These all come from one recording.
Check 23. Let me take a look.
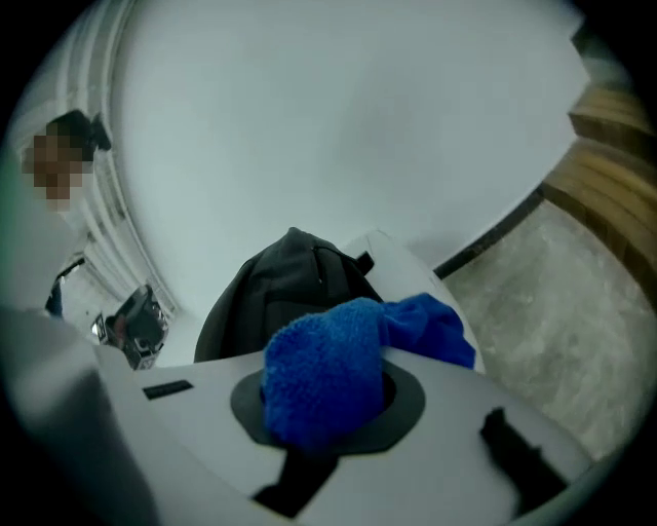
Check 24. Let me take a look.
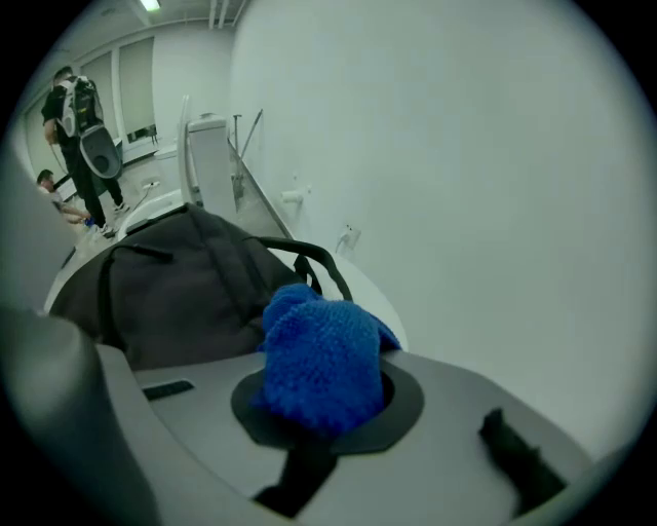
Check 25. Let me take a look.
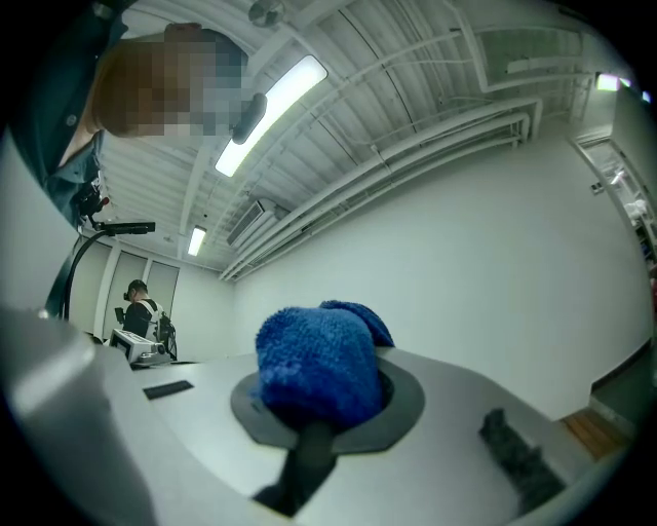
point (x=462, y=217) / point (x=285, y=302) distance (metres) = 2.366
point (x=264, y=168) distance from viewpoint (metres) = 1.548
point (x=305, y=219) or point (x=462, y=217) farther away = point (x=305, y=219)
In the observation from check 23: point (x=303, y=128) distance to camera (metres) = 0.407
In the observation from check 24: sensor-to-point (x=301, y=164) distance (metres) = 0.604
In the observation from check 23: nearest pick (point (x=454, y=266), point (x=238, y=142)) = point (x=238, y=142)
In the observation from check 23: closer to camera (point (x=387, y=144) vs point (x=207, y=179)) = point (x=387, y=144)
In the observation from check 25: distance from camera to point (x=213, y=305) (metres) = 3.456
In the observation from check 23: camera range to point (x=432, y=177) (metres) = 0.431
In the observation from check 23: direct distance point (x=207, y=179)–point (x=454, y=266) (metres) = 1.309
